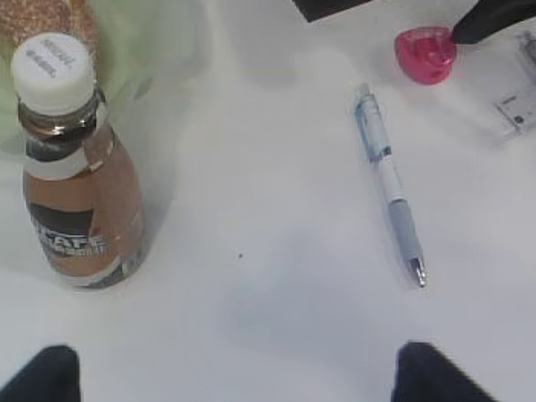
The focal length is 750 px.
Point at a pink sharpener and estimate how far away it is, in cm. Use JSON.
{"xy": [423, 49], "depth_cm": 50.8}
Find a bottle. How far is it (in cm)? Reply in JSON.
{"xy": [80, 175], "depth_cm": 34.1}
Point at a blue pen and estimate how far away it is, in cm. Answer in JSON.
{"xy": [368, 113], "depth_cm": 48.7}
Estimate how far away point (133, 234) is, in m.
0.401
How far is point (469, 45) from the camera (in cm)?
53.4
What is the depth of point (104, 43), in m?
0.517
